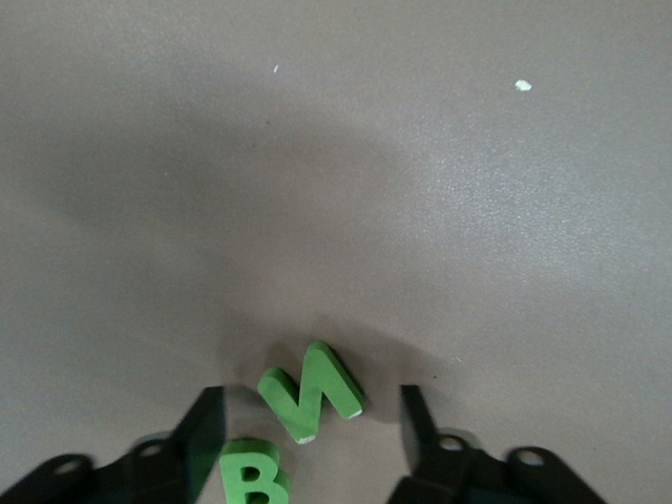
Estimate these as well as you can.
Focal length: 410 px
the spot at (111,420) camera distance: 16.0 centimeters
closest to lens, the spot at (231,363) or the spot at (541,63): The spot at (541,63)
camera range to the spot at (166,403): 15.8 centimeters
the spot at (647,376) camera range: 15.3 centimeters
